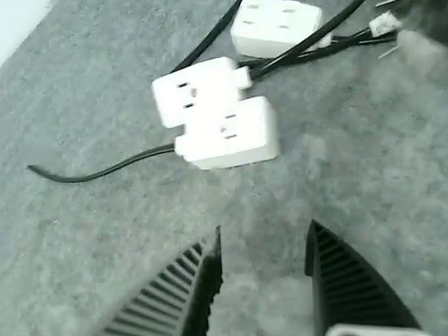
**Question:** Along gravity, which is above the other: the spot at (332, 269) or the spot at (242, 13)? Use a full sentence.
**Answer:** The one that's higher is the spot at (332, 269).

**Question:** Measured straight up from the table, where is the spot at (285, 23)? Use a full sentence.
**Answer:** Measured up from the table, the spot at (285, 23) is at 2.0 cm.

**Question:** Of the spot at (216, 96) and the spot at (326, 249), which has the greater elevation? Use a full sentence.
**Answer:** Of the spot at (216, 96) and the spot at (326, 249), the spot at (326, 249) is higher.

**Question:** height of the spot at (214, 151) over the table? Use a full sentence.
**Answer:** The spot at (214, 151) is 1.9 cm above the table.

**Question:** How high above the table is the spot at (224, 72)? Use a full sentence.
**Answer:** The spot at (224, 72) is 2.6 cm above the table.

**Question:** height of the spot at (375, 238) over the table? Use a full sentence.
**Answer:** The spot at (375, 238) is 0.0 cm above the table.

